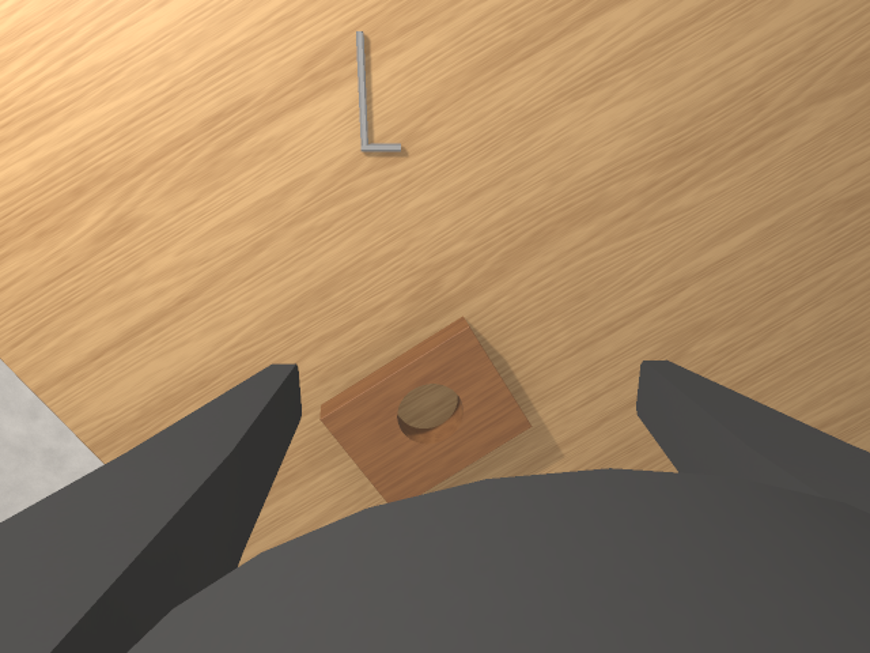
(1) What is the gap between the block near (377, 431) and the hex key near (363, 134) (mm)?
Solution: about 110 mm
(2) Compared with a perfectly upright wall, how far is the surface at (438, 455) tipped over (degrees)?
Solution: about 90 degrees
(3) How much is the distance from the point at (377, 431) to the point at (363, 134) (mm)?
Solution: about 183 mm
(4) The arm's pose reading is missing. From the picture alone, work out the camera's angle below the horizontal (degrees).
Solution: about 69 degrees
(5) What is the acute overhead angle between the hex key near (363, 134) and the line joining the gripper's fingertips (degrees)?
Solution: about 90 degrees
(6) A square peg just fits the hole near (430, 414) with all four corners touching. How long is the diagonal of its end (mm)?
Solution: about 44 mm
